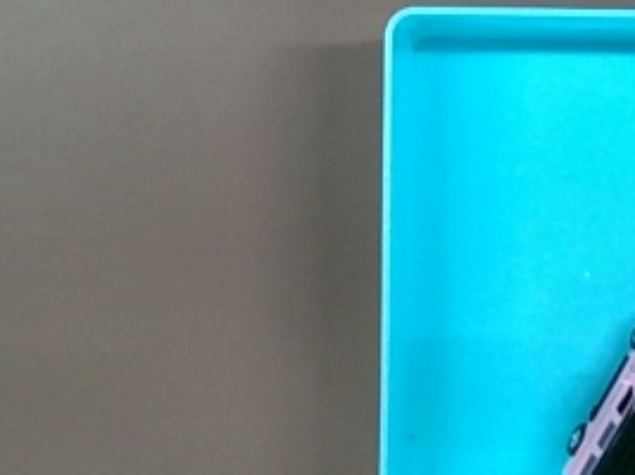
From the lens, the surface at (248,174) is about 58.7 centimetres away.
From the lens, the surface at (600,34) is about 52.7 centimetres away.
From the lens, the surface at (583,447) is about 55.7 centimetres away.
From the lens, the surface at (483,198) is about 56.8 centimetres away.
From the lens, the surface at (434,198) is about 57.3 centimetres away.
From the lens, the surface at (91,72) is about 58.9 centimetres away.
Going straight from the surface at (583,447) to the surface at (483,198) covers 16.5 centimetres.
